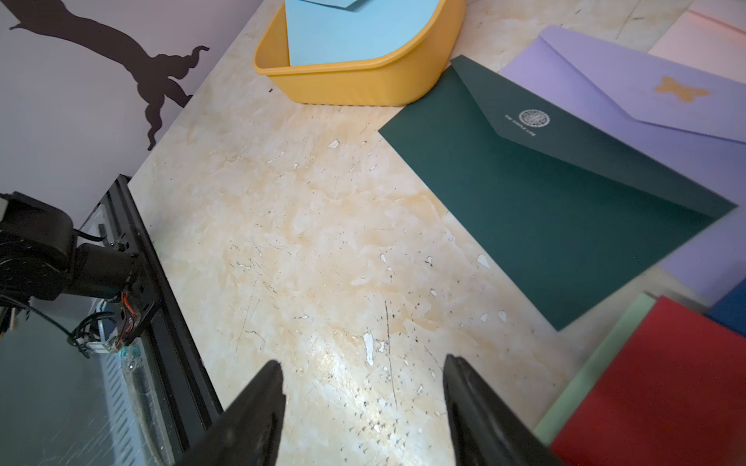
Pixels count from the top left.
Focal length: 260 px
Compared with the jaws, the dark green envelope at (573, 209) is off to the right.
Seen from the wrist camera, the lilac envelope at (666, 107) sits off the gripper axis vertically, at 7.5 centimeters up.
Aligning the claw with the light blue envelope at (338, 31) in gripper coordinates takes 3.3 centimeters left and 13.9 centimeters up.
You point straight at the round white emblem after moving 12.9 centimeters right and 6.6 centimeters up.
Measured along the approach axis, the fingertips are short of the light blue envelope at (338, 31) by 30.5 centimeters.
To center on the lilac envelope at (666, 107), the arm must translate right.
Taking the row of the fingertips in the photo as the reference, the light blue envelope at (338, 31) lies above it.
